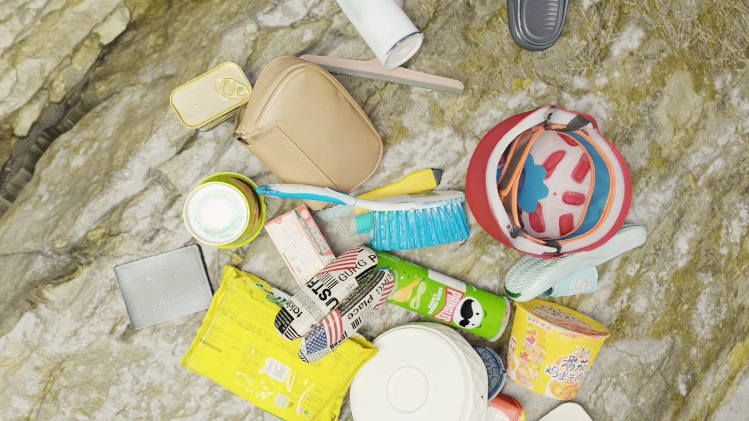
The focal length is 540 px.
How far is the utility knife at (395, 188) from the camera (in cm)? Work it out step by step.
Edges: (318, 216), (442, 174)
Actual size across the line of sight ≈ 19.6 cm
Apparent size = sqrt((442 - 318)^2 + (216 - 174)^2) = 131 px
Depth = focal length * actual size / apparent size = 540 * 19.6 / 131 = 80.8 cm
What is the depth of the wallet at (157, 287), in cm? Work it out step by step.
Edges: (123, 299), (207, 274)
Actual size across the line of sight ≈ 12.5 cm
Apparent size = sqrt((207 - 123)^2 + (299 - 274)^2) = 88 px
Depth = focal length * actual size / apparent size = 540 * 12.5 / 88 = 76.7 cm
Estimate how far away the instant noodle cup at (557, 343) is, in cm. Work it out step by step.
Edges: (515, 303), (601, 346)
Actual size across the line of sight ≈ 14.4 cm
Apparent size = sqrt((601 - 515)^2 + (346 - 303)^2) = 96 px
Depth = focal length * actual size / apparent size = 540 * 14.4 / 96 = 81.0 cm
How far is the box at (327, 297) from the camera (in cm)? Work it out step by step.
Edges: (282, 337), (377, 257)
Actual size across the line of sight ≈ 16.4 cm
Apparent size = sqrt((377 - 282)^2 + (337 - 257)^2) = 124 px
Depth = focal length * actual size / apparent size = 540 * 16.4 / 124 = 71.4 cm
